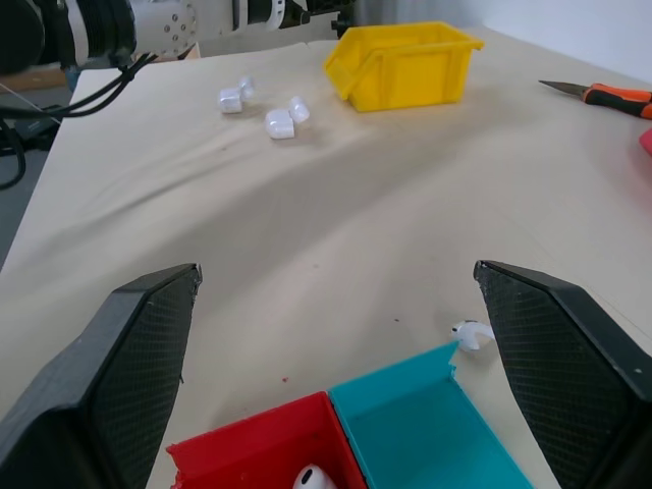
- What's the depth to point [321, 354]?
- The depth is 0.245 metres.
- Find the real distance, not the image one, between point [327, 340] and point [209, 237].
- It comes to 0.143 metres.
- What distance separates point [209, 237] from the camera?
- It's 0.335 metres away.
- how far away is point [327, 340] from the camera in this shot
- About 0.252 metres from the camera.
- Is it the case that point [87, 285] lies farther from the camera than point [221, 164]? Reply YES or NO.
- NO
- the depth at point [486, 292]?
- The camera is 0.100 metres from point [486, 292].
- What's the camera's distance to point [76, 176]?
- It's roughly 0.423 metres from the lens.
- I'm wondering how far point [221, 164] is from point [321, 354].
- Roughly 0.262 metres.
